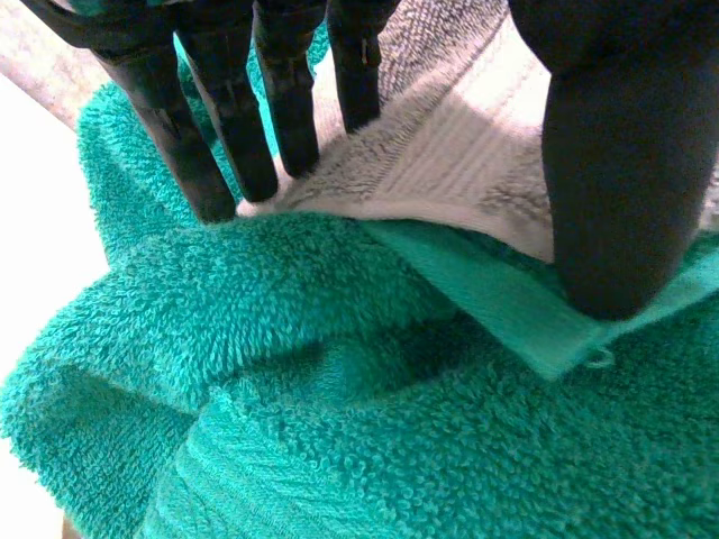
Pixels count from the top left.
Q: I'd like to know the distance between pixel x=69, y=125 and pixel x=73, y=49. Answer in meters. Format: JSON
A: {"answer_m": 0.09}
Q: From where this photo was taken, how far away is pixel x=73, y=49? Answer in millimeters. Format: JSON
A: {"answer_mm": 521}
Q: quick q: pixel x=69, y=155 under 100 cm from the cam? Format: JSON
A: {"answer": true}
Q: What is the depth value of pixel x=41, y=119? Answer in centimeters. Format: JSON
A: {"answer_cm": 52}
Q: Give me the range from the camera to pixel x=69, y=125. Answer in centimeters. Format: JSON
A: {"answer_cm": 55}
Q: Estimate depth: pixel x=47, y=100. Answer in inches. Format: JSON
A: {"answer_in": 21}
